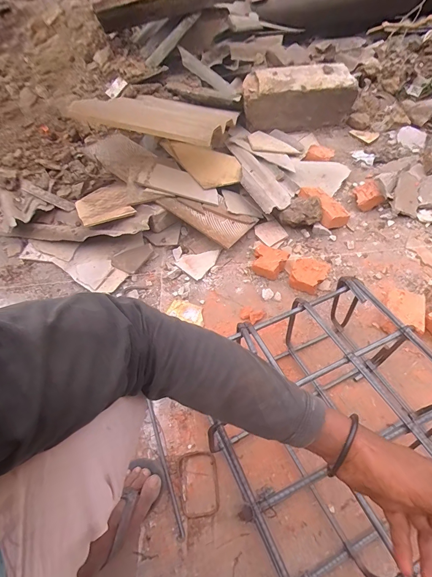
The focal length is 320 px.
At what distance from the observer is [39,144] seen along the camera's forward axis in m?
1.134

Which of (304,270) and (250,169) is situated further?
(250,169)

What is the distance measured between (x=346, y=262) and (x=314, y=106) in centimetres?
65.4

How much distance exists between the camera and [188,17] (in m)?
1.196

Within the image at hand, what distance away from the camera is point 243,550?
0.530 metres

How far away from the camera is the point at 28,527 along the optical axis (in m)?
0.255

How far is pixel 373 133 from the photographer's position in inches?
46.50

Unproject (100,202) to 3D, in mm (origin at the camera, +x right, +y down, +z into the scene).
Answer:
(-344, -254, 938)

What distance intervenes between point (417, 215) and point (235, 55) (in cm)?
106.2

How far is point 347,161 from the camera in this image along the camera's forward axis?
1.131 meters

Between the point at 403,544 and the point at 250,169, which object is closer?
the point at 403,544

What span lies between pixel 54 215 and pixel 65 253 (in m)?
0.145

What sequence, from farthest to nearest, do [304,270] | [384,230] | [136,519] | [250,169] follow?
[250,169], [384,230], [304,270], [136,519]

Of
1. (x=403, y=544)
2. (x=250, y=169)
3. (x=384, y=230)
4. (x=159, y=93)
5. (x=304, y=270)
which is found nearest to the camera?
(x=403, y=544)

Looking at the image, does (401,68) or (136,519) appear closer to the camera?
(136,519)

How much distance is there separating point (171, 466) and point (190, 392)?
1.310 feet

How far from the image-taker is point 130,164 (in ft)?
3.251

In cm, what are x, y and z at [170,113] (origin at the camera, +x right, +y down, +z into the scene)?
(-16.0, -61.2, 110.5)

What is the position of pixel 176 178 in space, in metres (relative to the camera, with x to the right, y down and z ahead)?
(-0.123, -0.339, 0.975)

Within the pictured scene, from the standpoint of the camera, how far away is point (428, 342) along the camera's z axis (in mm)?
724

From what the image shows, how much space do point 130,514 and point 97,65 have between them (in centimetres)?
146.9

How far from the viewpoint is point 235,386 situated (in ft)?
0.996

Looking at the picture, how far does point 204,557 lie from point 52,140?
1.274 meters
